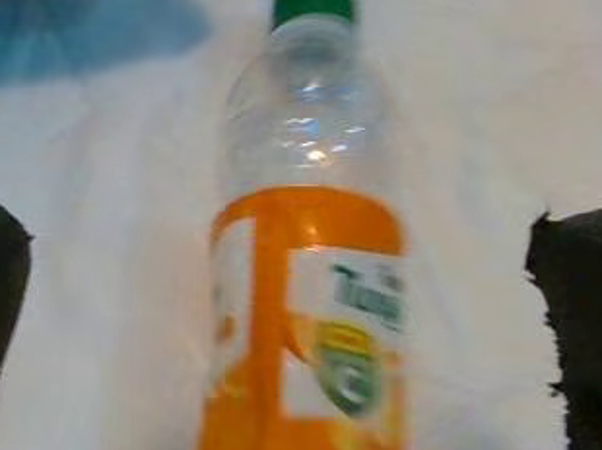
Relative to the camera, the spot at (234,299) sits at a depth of 20.3 cm.
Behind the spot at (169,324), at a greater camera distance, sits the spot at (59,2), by 5.2 cm.
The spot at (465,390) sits 24.7 cm from the camera.
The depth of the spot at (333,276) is 20.7 cm.
